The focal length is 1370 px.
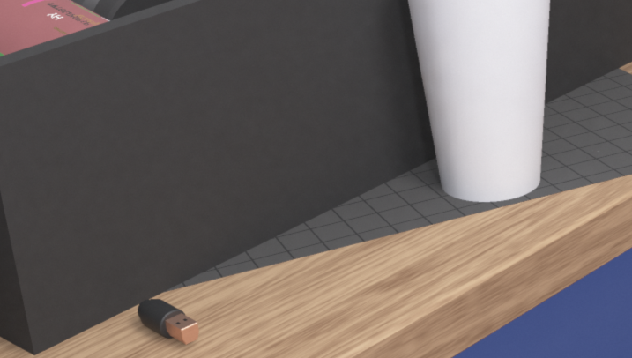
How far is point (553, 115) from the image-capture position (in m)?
0.743

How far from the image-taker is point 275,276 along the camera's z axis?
59.7 centimetres

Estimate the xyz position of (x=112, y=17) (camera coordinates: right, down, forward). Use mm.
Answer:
(-105, -83, 704)

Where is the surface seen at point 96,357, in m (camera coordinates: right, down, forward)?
(-0.088, 0.071, 0.547)

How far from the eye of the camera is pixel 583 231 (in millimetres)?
618

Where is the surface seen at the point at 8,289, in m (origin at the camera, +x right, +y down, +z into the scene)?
(-0.124, 0.045, 0.551)

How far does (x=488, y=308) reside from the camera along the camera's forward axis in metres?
0.583

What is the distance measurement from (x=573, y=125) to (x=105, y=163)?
27.9 centimetres

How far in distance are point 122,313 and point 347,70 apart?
0.159 meters

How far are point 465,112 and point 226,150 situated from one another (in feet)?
0.369

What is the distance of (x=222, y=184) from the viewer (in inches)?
23.84

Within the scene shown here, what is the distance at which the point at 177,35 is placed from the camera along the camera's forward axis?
570mm

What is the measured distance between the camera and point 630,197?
0.639 m

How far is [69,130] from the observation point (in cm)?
54.3

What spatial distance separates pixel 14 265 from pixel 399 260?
0.546 ft

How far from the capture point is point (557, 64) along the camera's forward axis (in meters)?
0.760
